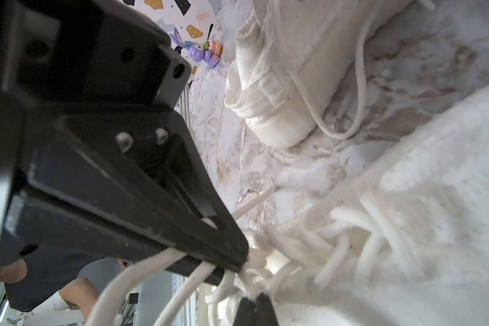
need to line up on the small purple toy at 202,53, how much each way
left: 4.1 inches / up: 4.3 inches
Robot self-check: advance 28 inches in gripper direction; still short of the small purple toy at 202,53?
no
